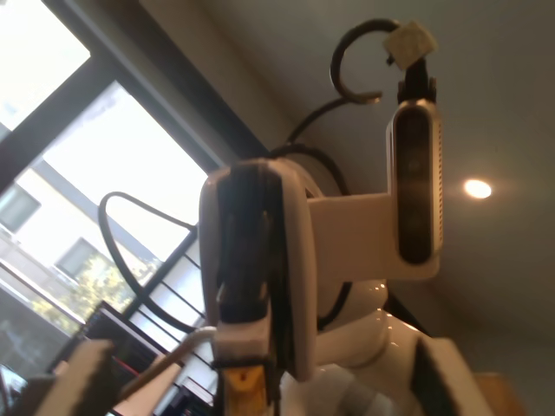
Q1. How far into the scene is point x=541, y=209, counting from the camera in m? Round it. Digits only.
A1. 2.4

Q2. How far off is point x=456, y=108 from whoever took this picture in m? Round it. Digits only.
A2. 2.2

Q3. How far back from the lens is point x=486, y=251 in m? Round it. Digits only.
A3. 2.9

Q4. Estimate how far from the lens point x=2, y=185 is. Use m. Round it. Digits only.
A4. 2.7

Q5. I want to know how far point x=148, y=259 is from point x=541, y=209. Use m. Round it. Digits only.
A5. 2.1

